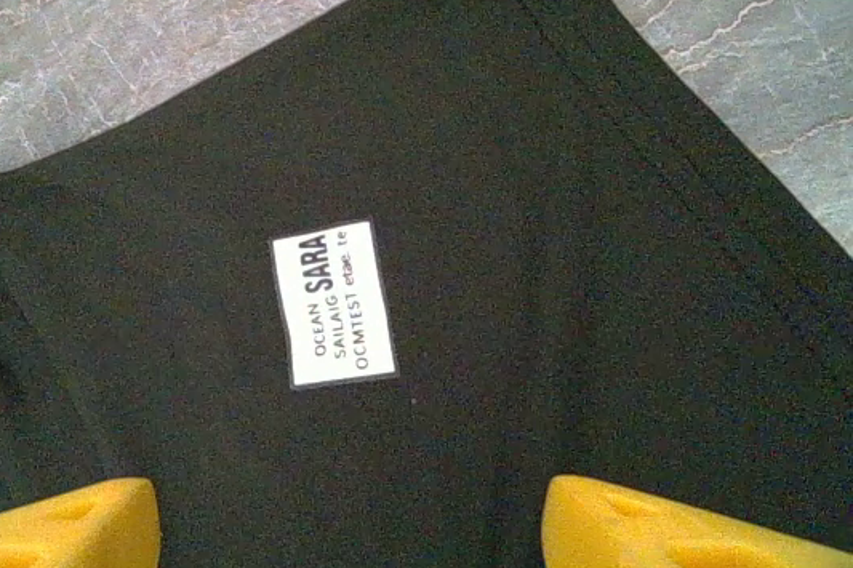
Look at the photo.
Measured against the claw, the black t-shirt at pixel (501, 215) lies right.
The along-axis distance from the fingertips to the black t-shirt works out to 97 mm.
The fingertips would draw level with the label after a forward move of 101 mm.
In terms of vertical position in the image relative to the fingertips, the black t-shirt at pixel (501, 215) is further up.
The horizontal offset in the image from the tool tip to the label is 5 mm to the left.
